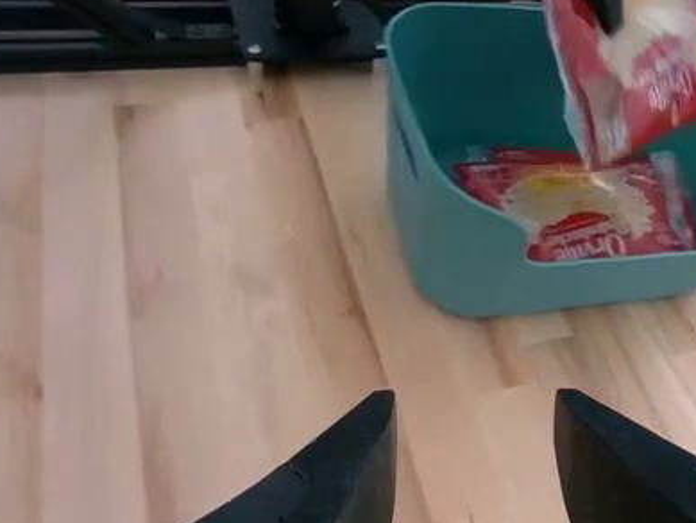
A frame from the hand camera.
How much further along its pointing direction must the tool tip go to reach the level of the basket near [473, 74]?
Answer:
34.8cm
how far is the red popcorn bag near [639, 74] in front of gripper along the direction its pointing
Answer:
22.7cm
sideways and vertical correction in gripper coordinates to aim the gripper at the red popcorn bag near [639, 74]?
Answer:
right 9.9cm; up 6.6cm
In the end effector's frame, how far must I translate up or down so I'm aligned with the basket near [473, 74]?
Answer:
up 6.9cm
